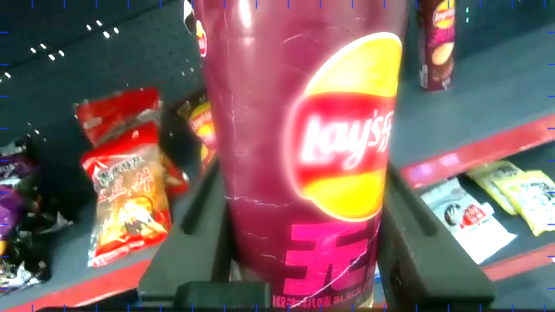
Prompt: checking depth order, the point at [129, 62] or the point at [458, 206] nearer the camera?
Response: The point at [129, 62]

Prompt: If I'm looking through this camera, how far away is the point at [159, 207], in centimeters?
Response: 52.4 centimeters

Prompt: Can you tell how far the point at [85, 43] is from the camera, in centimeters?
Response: 57.2 centimeters

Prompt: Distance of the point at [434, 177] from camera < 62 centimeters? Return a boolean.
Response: True

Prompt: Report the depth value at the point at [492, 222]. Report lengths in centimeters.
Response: 72.6 centimeters

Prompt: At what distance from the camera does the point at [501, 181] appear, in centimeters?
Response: 81.8 centimeters

